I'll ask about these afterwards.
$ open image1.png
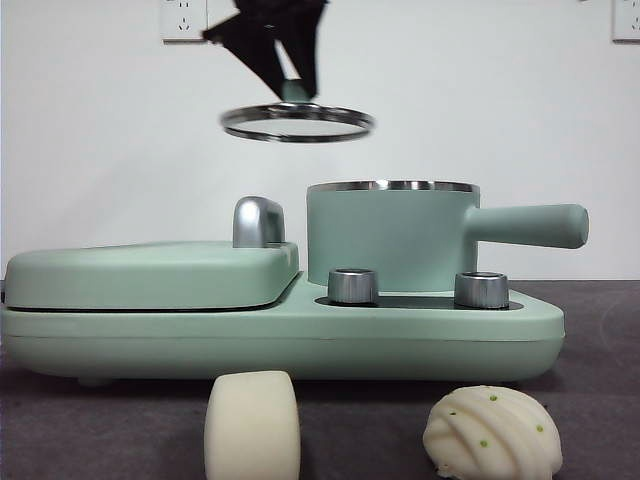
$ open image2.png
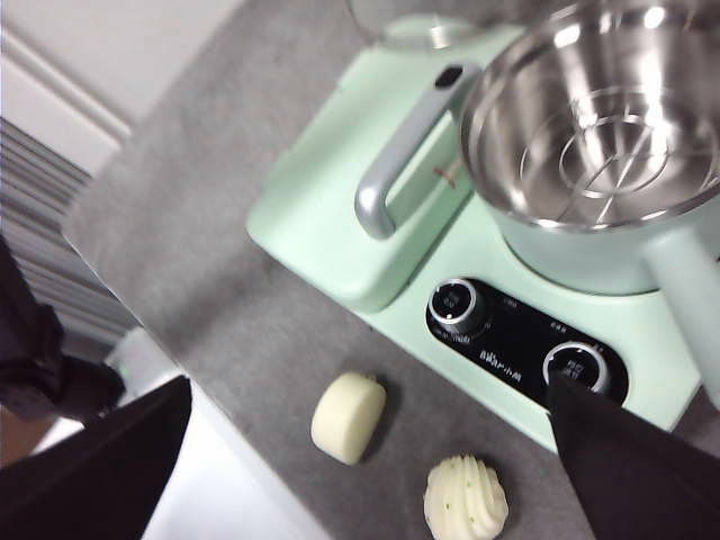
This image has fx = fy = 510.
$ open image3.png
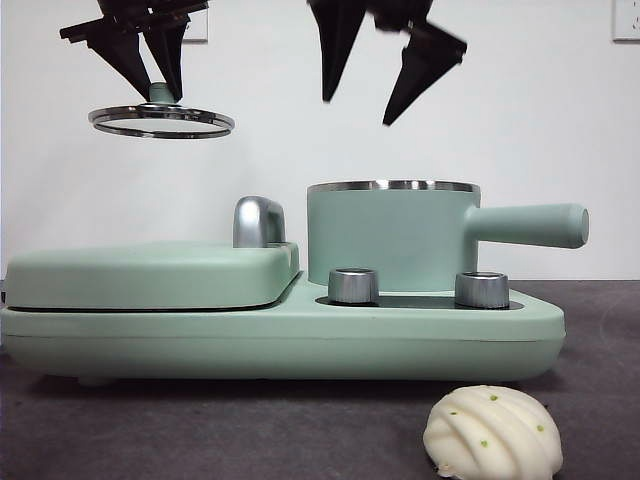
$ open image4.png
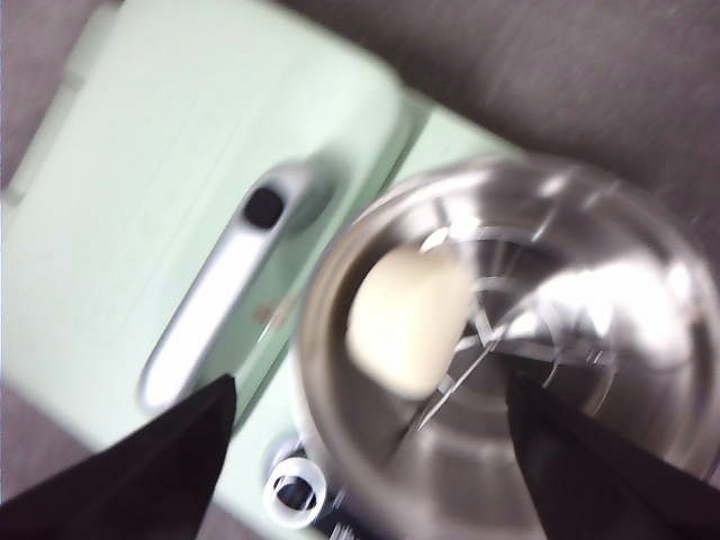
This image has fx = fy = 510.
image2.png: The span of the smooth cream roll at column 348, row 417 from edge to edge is 0.047 m.
